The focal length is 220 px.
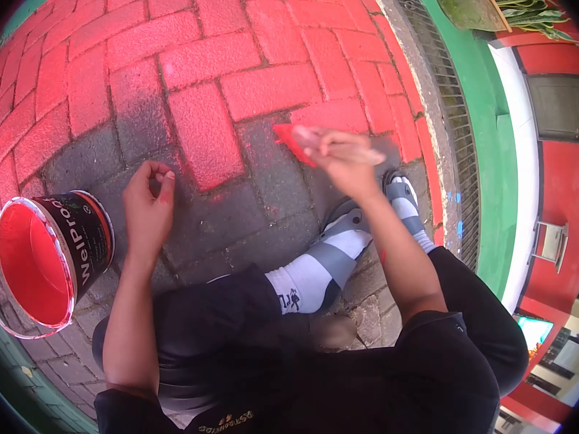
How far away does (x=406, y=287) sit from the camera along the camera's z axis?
320mm

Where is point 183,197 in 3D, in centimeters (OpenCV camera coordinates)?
(-19.0, -3.5, 36.5)

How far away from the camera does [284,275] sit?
1.269ft

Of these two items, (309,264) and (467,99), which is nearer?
(309,264)

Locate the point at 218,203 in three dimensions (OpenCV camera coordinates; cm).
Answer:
(-12.8, -2.5, 39.2)

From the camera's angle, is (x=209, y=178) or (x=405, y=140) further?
(x=405, y=140)

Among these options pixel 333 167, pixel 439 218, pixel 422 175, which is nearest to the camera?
pixel 333 167

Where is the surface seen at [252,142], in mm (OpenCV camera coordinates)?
(-69, -140, 400)

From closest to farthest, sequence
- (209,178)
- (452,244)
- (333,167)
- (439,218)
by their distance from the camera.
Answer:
(333,167) → (209,178) → (439,218) → (452,244)

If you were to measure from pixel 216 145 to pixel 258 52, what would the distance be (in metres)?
0.222

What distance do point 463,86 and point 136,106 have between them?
125.7cm

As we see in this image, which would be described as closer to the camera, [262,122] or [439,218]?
[262,122]

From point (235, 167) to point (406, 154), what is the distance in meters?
0.476

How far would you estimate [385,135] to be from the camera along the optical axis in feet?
1.715

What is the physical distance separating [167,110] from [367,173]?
35.9 cm

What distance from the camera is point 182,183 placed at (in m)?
0.360

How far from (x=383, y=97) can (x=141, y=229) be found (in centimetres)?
61.8

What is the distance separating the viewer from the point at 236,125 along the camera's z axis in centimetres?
38.4

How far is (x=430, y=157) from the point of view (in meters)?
0.611

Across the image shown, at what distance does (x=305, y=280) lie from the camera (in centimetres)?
38.6

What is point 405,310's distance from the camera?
13.25 inches

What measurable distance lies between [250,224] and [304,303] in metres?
0.184

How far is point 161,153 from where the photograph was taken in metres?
0.334
